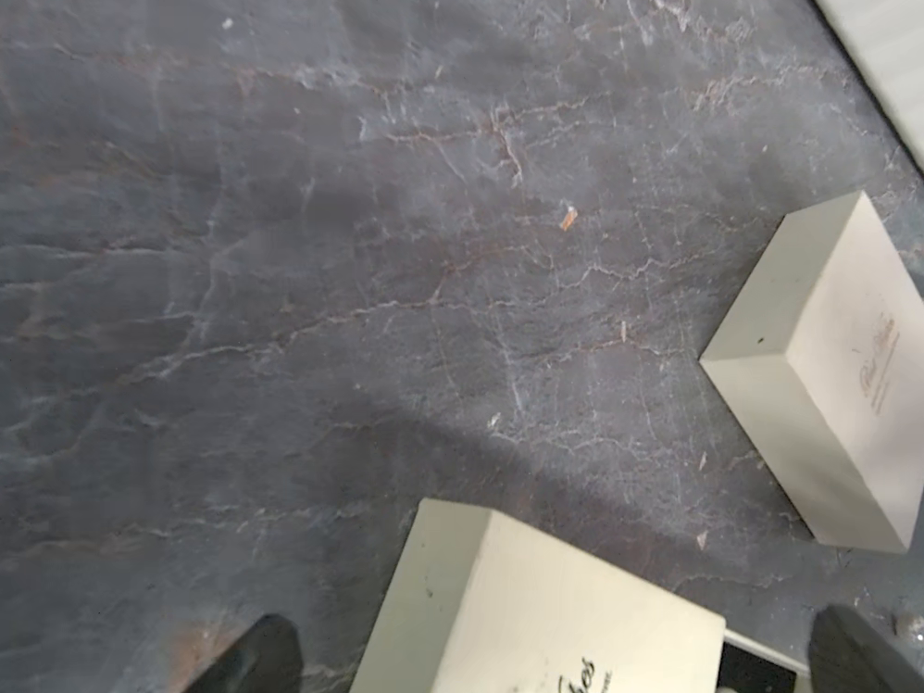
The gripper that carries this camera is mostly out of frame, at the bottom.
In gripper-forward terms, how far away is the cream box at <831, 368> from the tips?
That'd be 11.7cm.
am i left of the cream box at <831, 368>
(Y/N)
Y.
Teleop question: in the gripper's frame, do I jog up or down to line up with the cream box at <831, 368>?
The gripper should go down.
